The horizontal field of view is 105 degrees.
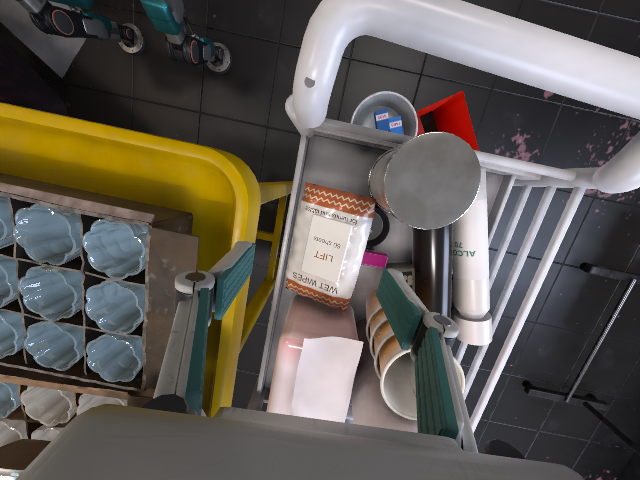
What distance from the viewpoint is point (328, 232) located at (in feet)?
1.00

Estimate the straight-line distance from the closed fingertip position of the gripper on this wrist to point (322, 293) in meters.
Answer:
0.17

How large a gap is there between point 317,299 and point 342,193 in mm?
146

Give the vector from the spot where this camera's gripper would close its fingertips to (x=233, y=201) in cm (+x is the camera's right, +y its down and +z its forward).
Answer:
(-8.4, -6.5, 7.5)

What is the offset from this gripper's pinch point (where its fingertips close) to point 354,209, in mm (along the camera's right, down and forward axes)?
(43, -64, 129)

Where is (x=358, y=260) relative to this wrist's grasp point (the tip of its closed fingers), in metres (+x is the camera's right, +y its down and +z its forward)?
(0.050, -0.001, 0.143)

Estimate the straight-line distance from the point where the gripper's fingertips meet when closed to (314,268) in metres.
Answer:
0.15

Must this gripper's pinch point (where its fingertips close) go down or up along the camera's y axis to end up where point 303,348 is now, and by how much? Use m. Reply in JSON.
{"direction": "down", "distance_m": 0.089}

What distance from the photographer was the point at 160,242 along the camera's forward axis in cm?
19.5

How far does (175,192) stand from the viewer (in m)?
0.25

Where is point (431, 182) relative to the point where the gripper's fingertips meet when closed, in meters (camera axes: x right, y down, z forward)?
(0.100, -0.077, 0.047)

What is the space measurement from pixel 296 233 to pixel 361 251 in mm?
89

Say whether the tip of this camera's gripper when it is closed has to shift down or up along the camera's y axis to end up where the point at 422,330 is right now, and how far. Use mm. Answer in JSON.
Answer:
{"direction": "down", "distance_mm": 20}

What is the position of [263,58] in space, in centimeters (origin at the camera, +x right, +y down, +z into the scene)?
(-21.0, -67.5, 91.9)

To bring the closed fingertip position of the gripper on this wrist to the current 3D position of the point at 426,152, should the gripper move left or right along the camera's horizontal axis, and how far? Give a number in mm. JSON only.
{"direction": "right", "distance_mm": 93}

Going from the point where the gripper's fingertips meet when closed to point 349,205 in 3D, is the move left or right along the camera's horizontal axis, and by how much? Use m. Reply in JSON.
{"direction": "right", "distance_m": 0.037}

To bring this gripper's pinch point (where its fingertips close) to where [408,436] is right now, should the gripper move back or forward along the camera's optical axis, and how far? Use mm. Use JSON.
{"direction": "back", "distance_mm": 116}

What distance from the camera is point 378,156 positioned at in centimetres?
33.5

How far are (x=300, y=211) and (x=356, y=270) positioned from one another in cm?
10.6

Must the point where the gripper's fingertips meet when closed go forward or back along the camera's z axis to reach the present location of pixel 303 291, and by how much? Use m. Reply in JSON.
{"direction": "forward", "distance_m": 0.171}
